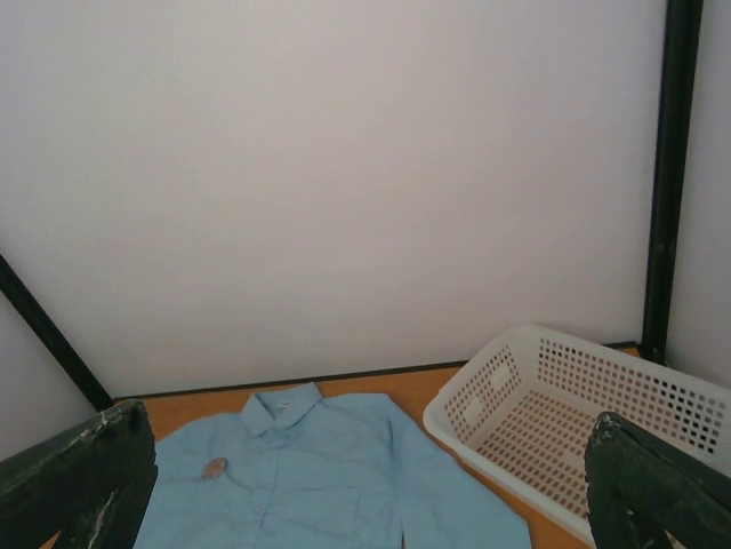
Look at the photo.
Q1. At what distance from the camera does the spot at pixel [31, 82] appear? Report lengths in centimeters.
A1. 68.6 centimeters

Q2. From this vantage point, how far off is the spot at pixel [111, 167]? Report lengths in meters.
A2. 0.748 meters

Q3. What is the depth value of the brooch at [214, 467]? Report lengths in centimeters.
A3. 77.4 centimeters

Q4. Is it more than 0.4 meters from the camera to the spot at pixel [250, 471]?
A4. yes

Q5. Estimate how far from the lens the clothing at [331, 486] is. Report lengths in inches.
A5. 27.0 inches

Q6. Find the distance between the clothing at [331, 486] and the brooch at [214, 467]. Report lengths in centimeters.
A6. 22.9 centimeters

